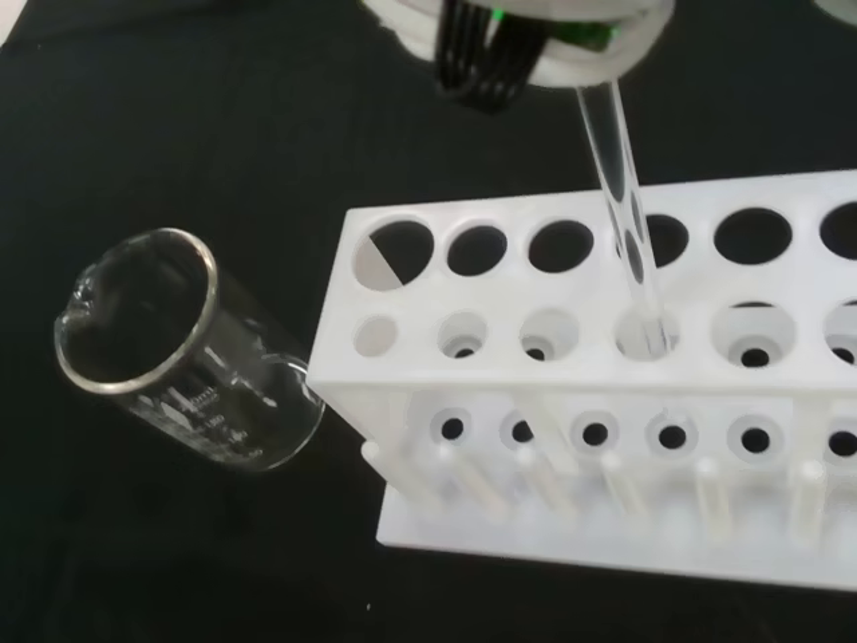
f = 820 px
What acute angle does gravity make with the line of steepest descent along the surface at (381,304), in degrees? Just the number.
87
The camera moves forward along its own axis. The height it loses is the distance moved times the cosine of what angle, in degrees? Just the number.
36
